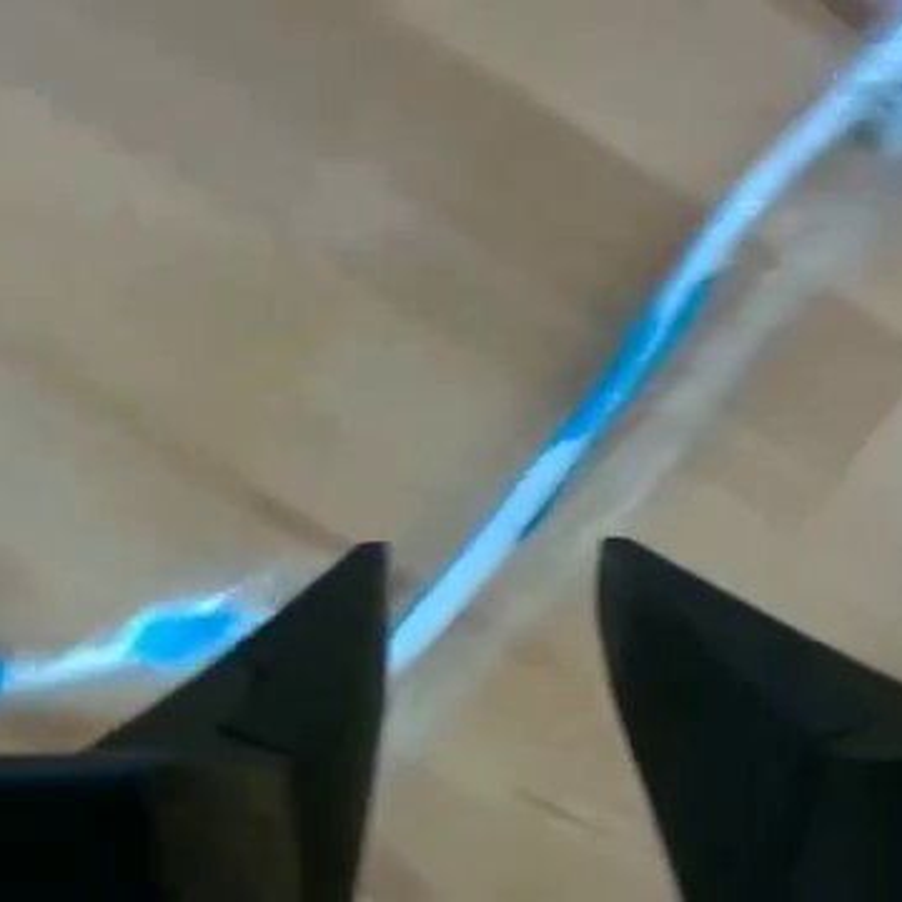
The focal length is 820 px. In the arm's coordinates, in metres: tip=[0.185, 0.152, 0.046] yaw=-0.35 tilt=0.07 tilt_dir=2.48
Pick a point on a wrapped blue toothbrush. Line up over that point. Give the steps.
Wrapped blue toothbrush: pixel (640, 377)
Where the gripper would land: (503, 435)
Gap right in the picture ≈ 0.026 m
Gap up in the picture ≈ 0.013 m
Picture right, in the arm's axes = (cos(yaw), sin(yaw)) = (cos(-0.35), sin(-0.35)) = (0.939, -0.343)
Picture up, in the arm's axes = (-sin(yaw), cos(yaw)) = (0.343, 0.939)
Move = gap right · picture right + gap up · picture up = 0.026 · (0.939, -0.343) + 0.013 · (0.343, 0.939) = (0.029, 0.003) m
Goal = tip + move = (0.185, 0.152) + (0.029, 0.003) = (0.214, 0.155) m
Length of the move = √(0.029² + 0.003²) = 0.029 m
Lined up already (within 0.02 m)? 0.029 ≥ 0.02, so no
